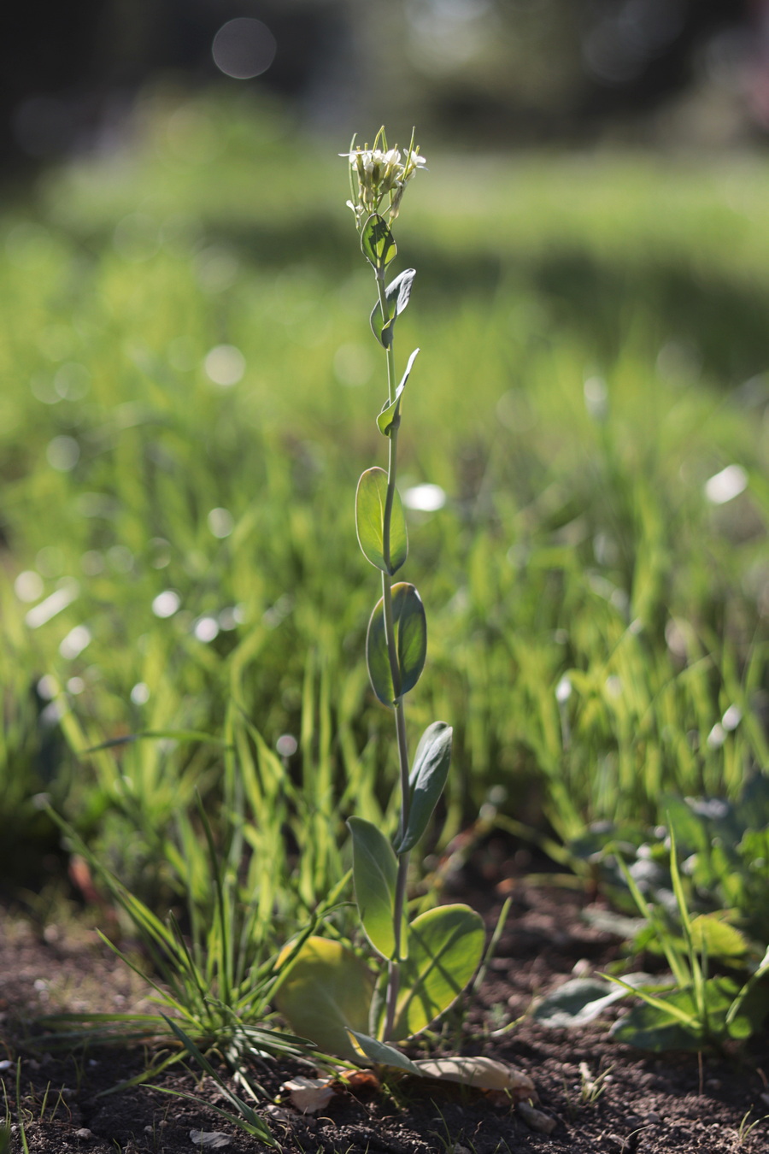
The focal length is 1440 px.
- Quick check: width of the yellowing leaf @ (326,995)? Answer in a sentence.
- To fit around the yellowing leaf @ (326,995), the fingers should spread 3.1 centimetres.
- please estimate depth for the green leaf @ (375,886)
Answer in a sentence.
- Along the camera's viewing axis, the green leaf @ (375,886) is 42.8 centimetres out.
- How long do you think the tall green stem is? Answer in a sentence.
- In the real world, the longest dimension of the tall green stem is about 21.8 centimetres.
- How long is the green leaf @ (375,886) please? Answer in a sentence.
- The length of the green leaf @ (375,886) is about 4.3 centimetres.
- Give me the longest visible dimension of the oval leaf @ (436,966). Answer in a sentence.
- A ruler laid along the oval leaf @ (436,966) would read about 4.7 centimetres.
